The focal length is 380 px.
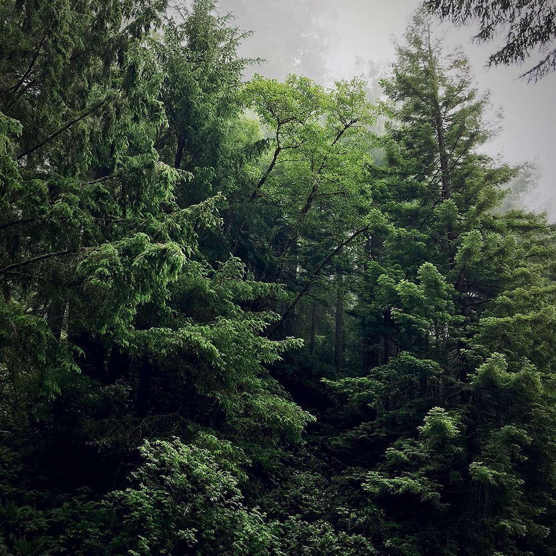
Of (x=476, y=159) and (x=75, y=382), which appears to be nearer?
(x=75, y=382)

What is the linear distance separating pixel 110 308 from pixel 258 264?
9.28 m

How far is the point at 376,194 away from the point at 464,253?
5.10 meters

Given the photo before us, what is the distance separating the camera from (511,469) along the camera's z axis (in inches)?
304

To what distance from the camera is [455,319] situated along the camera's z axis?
995cm

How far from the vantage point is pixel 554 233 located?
1147 cm

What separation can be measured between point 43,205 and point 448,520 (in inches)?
413

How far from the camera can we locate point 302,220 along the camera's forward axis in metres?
14.0

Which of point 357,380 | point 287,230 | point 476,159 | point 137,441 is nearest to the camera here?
point 137,441

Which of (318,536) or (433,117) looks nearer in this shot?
(318,536)

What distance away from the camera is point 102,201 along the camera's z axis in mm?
7203

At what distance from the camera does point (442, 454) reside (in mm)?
8242

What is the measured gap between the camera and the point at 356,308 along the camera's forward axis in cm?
1390

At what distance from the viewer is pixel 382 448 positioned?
37.5ft

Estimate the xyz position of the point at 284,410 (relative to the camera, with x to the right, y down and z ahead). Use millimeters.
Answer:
(146, 3006, 8594)

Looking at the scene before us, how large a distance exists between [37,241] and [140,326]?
284cm

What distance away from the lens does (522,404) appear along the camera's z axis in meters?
8.46

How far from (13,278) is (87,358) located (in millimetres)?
5932

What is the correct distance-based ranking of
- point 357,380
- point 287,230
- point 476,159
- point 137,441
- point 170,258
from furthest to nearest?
point 287,230 → point 476,159 → point 357,380 → point 137,441 → point 170,258

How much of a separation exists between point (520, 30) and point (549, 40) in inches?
15.8

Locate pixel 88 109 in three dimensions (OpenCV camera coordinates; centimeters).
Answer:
(-371, -329, 737)

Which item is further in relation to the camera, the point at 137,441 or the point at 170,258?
the point at 137,441

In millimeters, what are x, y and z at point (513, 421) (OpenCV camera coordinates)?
(5213, 3182, 8359)
